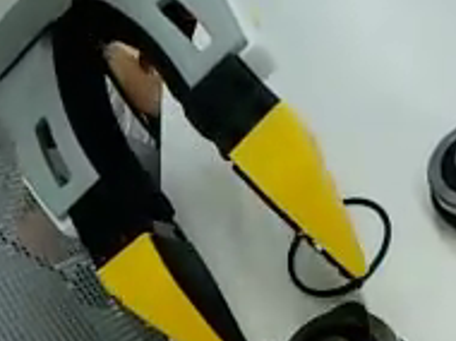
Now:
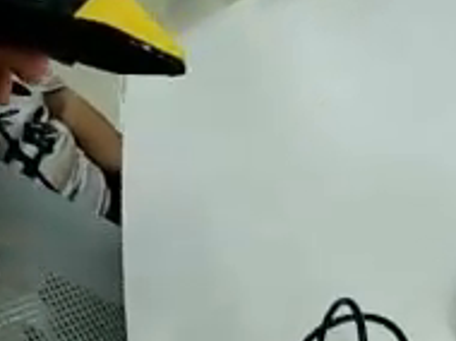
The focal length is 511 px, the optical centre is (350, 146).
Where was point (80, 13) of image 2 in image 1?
moved
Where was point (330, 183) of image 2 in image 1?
[338, 97]
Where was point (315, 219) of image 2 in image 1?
[324, 127]
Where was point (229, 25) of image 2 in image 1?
out of view
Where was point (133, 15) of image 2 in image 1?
moved
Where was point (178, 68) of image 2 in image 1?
moved
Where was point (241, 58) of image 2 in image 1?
out of view
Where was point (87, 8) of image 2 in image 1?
moved
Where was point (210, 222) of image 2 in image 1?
hidden
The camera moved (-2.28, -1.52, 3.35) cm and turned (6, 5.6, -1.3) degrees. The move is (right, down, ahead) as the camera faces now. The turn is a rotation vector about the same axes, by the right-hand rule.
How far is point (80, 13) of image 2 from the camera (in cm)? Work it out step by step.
Same point in image 1: it moved, so can't triangulate
Depth by eye ≈ 15.9 cm
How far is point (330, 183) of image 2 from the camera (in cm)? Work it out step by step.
Same point in image 1: (338, 97)
Lens distortion: small
With the camera's turn undone = (338, 97) rotated by (-6, -5.6, 1.3) degrees = (288, 150)
Parallax in x = 288 − 330 = -42 px
Pixels from centre = 288 − 350 = -62 px
Depth = (focal length × move right − pixels from centre × move ahead) / parallax = (511 × (-2.28) − (-62) × 3.35) / (-42) = (-1165.08 − (-207.7)) / (-42) = -957.38 / (-42) = 22.8 cm
